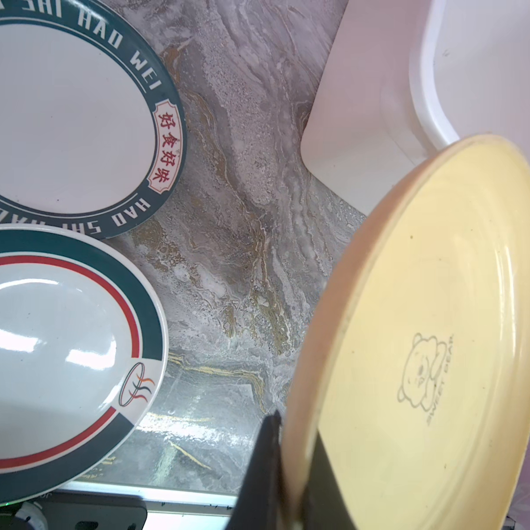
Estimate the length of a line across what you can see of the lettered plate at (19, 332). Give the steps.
Physical size ≈ 18.1 cm
Edges: (18, 225), (18, 499)
Size in pixels = 499 - 225 = 274 px
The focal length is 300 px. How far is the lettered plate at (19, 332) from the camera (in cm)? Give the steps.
Distance from the camera = focal length * physical size / size in pixels = 300 * 18.1 / 274 = 19.8 cm
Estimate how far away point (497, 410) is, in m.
0.181
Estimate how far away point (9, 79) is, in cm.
21.4
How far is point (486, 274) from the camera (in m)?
0.159
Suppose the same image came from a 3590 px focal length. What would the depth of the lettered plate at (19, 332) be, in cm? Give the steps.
Distance from the camera = focal length * physical size / size in pixels = 3590 * 18.1 / 274 = 237.1 cm
